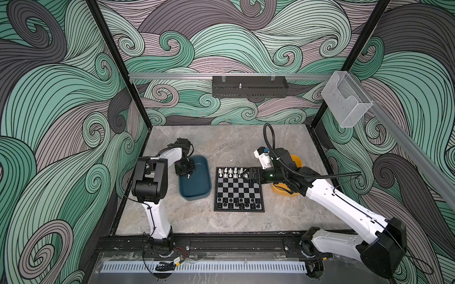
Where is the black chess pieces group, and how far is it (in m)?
(239, 202), 0.861 m
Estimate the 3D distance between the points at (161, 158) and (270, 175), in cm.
39.5
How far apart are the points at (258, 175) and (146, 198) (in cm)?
39.7
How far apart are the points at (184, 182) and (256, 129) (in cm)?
61.8
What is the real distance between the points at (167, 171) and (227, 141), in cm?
63.7
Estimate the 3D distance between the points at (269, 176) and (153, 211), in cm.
42.4
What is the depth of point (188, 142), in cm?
88.6
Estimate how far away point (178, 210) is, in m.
0.858
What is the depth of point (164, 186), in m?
0.554
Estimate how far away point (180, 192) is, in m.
0.852
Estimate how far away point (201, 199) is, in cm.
89.0
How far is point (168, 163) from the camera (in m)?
0.569
